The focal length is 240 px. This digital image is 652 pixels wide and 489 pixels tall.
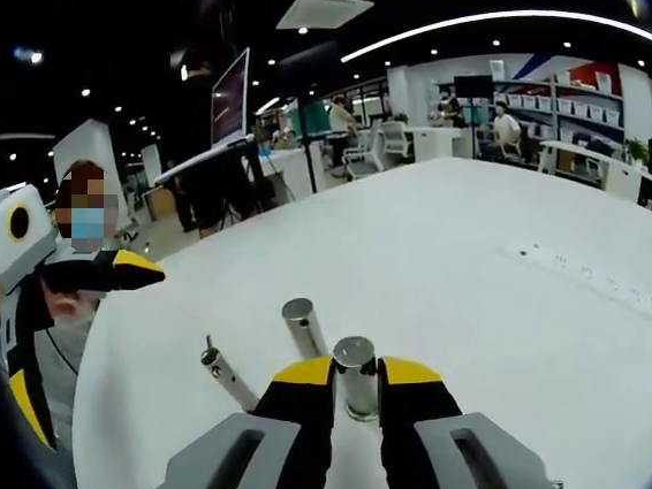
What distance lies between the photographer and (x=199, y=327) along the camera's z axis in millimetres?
233

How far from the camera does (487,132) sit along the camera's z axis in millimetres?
3394

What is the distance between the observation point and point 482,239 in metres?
0.280

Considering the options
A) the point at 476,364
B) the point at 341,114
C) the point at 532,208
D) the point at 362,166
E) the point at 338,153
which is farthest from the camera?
the point at 338,153

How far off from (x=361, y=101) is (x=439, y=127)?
2506mm

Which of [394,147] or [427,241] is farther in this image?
[394,147]

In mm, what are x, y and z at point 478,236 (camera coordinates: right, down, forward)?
(209, -12, 290)

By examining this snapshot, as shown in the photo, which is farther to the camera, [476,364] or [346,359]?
[476,364]

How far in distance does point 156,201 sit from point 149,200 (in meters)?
0.163

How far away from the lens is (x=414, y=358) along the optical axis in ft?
0.524

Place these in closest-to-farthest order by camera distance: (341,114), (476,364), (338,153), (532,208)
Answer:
(476,364)
(532,208)
(341,114)
(338,153)

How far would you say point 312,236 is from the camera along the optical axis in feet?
1.264

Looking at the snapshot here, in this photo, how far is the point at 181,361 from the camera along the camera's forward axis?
7.46 inches

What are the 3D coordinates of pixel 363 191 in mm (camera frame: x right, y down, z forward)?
(86, -124, 556)

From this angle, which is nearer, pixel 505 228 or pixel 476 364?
pixel 476 364

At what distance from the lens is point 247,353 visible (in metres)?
0.194

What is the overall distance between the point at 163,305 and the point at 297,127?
66.92 inches

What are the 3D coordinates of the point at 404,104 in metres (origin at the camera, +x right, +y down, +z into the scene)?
(1.833, -3.416, 4.973)

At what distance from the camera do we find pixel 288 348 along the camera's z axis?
7.60 inches

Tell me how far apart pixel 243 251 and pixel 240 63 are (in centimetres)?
49.3

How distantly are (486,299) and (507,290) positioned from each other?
0.030 meters

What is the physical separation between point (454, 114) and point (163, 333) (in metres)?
4.597

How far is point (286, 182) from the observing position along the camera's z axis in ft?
6.491
